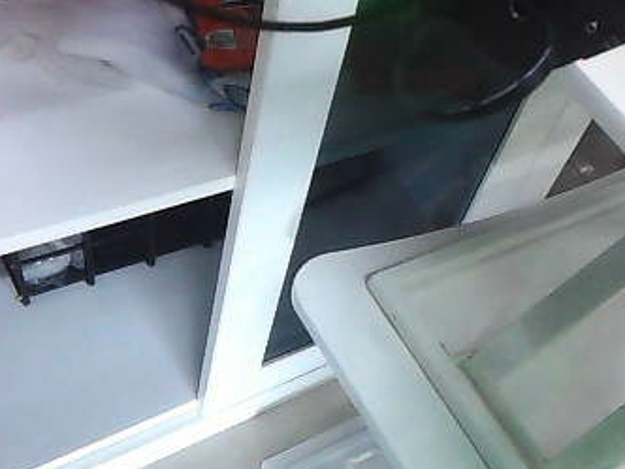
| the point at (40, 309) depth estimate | 1.094 m. |
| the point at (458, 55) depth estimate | 0.317 m. |
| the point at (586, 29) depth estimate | 0.293 m. |
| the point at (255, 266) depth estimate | 0.843 m. |
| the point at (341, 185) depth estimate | 0.812 m. |
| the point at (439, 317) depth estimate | 0.801 m. |
